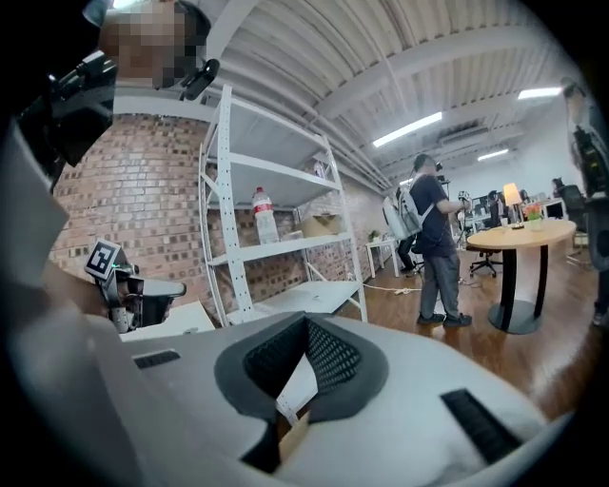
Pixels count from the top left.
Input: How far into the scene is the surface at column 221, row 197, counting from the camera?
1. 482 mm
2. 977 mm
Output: 1
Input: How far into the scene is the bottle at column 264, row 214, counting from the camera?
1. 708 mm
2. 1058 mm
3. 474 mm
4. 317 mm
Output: 1
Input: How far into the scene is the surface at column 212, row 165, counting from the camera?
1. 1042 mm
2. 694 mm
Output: 1
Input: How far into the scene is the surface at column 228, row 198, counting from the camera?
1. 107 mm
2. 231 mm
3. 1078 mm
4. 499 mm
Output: 4
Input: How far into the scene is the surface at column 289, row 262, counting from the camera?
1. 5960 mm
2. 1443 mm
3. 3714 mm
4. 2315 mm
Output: 2
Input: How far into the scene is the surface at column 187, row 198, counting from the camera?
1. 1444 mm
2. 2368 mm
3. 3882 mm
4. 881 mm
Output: 4
